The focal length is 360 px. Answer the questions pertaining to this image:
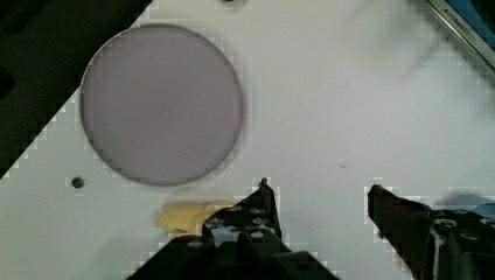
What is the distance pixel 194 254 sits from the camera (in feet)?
0.32
